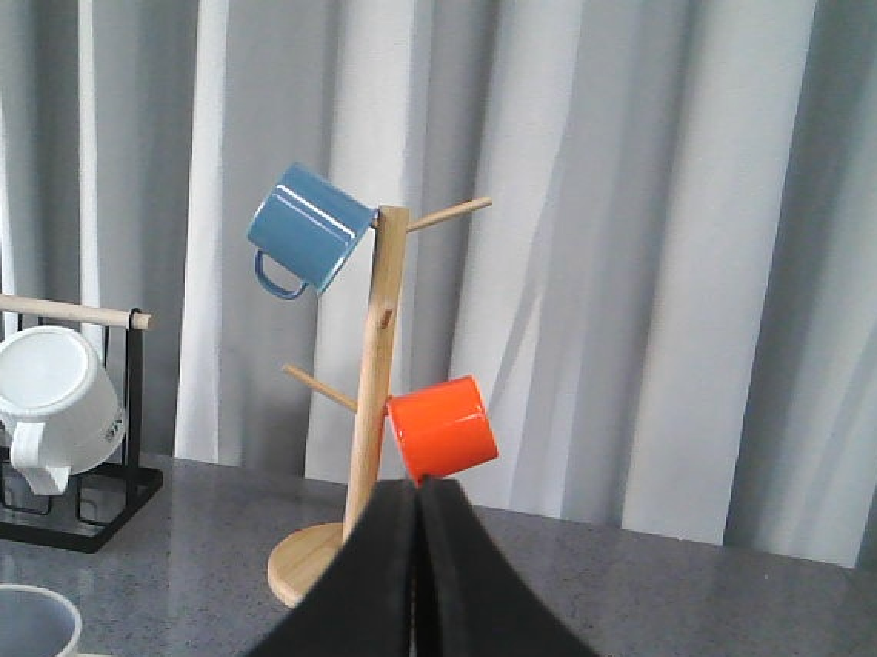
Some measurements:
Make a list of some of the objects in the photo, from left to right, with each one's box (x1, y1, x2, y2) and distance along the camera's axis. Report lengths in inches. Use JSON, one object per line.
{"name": "blue enamel mug", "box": [248, 163, 377, 300], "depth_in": 19.9}
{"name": "wooden mug tree", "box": [268, 197, 492, 606], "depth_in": 23.2}
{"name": "red mug", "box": [386, 375, 499, 485], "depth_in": 21.4}

